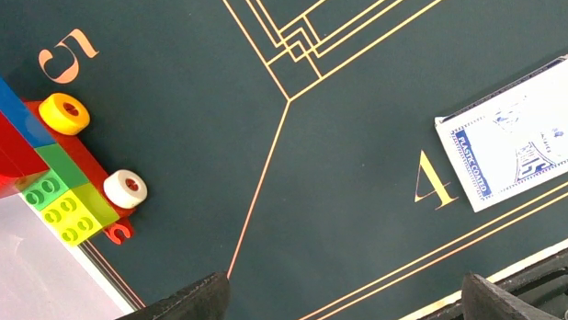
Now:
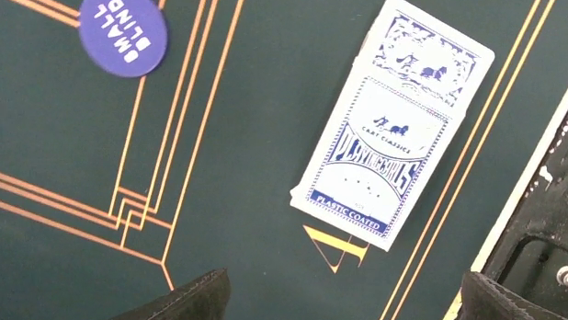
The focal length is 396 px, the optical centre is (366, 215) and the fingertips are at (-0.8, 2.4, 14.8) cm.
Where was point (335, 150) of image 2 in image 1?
[501, 113]
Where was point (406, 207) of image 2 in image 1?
[514, 190]
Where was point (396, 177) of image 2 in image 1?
[526, 163]
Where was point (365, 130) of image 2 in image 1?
[532, 113]
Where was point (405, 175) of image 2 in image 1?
[533, 166]
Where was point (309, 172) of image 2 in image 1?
[468, 115]
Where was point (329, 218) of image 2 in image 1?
[455, 158]
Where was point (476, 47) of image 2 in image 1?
out of view
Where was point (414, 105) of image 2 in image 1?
out of view
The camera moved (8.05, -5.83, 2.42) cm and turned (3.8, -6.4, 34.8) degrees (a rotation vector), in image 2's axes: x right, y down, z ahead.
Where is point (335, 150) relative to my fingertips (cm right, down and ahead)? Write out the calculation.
Match in image 1: (501, 113)
Lens distortion: small
Without the rotation = (501, 113) rotated by (-3.8, 6.4, -34.8) degrees = (469, 64)
Shift in x = 469 - 335 = 134 px
Pixels from centre = 469 - 366 = 103 px
Depth = (focal length * move right - pixels from centre * move ahead) / shift = (396 * 8.05 - 103 * 2.42) / 134 = (3187.8 - 249.26) / 134 = 2938.54 / 134 = 21.9 cm
Right of the camera = (x - centre x) * depth / focal length = (335 - 366) * 21.9 / 396 = -1.7 cm
Down from the camera = (y - centre y) * depth / focal length = (150 - 215) * 21.9 / 396 = -3.6 cm
Offset = (right, down, depth) - fingertips = (-1.7, -3.6, 21.9) - (-0.8, 2.4, 14.8) = (-0.9, -6.0, 7.1) cm
Between the fingers? no
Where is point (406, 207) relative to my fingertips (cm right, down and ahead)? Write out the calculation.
Match in image 1: (514, 190)
Lens distortion: small
Without the rotation = (514, 190) rotated by (-3.8, 6.4, -34.8) degrees = (527, 118)
Shift in x = 527 - 406 = 121 px
Pixels from centre = 527 - 366 = 161 px
Depth = (focal length * move right - pixels from centre * move ahead) / shift = (396 * 8.05 - 161 * 2.42) / 121 = (3187.8 - 389.62) / 121 = 2798.18 / 121 = 23.1 cm
Right of the camera = (x - centre x) * depth / focal length = (406 - 366) * 23.1 / 396 = 2.3 cm
Down from the camera = (y - centre y) * depth / focal length = (207 - 215) * 23.1 / 396 = -0.5 cm
Offset = (right, down, depth) - fingertips = (2.3, -0.5, 23.1) - (-0.8, 2.4, 14.8) = (3.1, -2.9, 8.3) cm
Between the fingers? no
